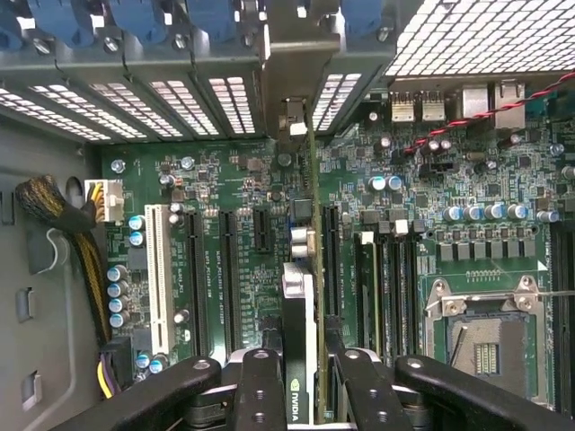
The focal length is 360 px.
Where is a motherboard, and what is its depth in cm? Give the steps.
Location: (434, 238)
Opposite edges: (106, 232), (552, 262)
Size in pixels = sqrt((552 - 106)^2 + (262 - 232)^2) = 447 px
True size ≈ 27.9 cm
Depth = focal length * true size / size in pixels = 360 * 27.9 / 447 = 22.5 cm
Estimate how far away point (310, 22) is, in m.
0.10
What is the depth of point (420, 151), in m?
0.21
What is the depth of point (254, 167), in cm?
21.4
